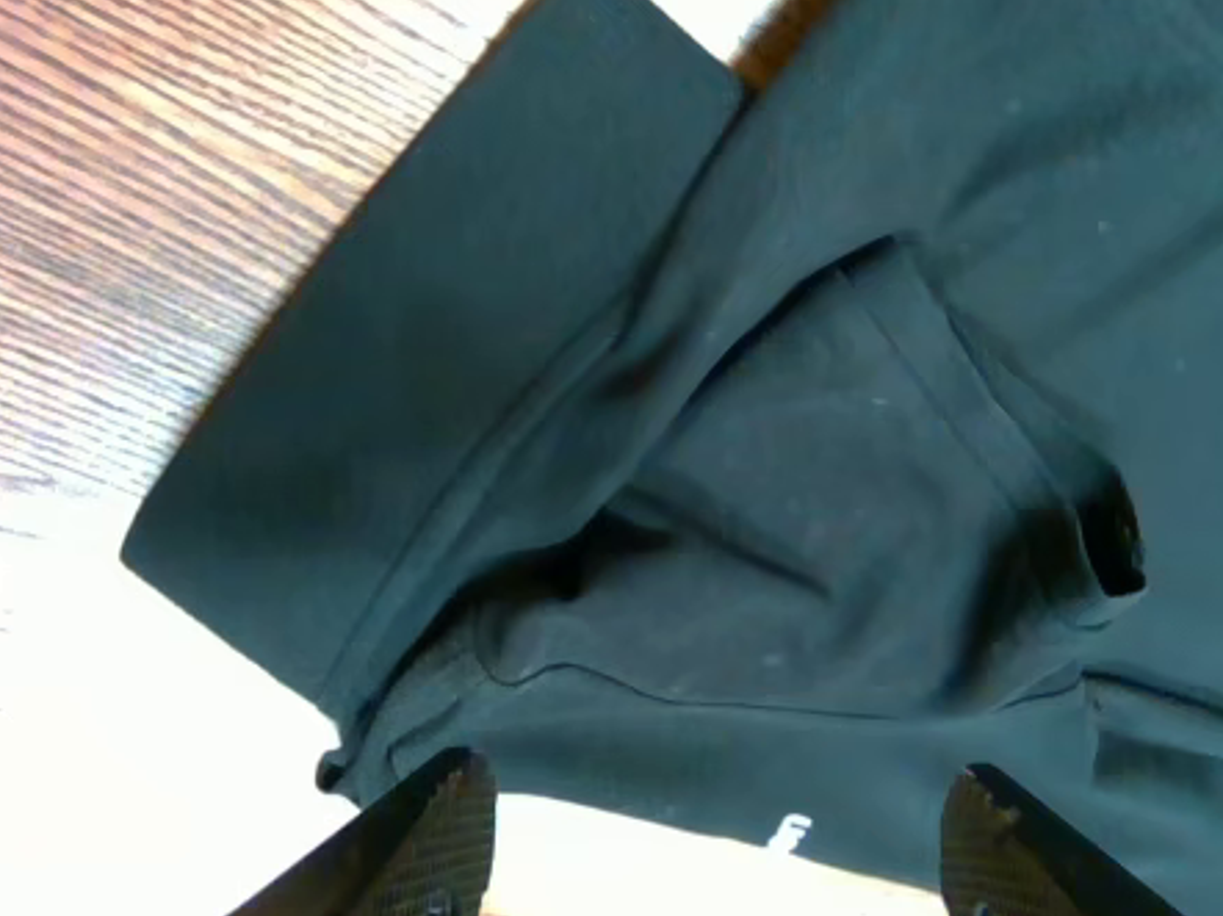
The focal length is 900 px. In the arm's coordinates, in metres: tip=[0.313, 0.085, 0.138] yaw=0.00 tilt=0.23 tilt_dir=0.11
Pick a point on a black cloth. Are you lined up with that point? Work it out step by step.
Black cloth: at (646, 502)
Where the gripper would land: (590, 373)
Offset right in the image ≈ 0.013 m
Offset up in the image ≈ -0.039 m
Image right, in the arm's axes = (cos(yaw), sin(yaw)) = (cos(0.00), sin(0.00)) = (1.000, 0.000)
Image up, in the arm's axes = (-sin(yaw), cos(yaw)) = (0.000, 1.000)
Move = offset right × image right + offset up × image up = 0.013 × (1.000, 0.000) + (-0.039) × (0.000, 1.000) = (0.013, -0.039) m
New position = tip + move = (0.313, 0.085) + (0.013, -0.039) = (0.326, 0.046) m
Distance to move = √(0.013² + (-0.039)²) = 0.041 m
Lined up (within 0.02 m)? 0.041 ≥ 0.02, so no
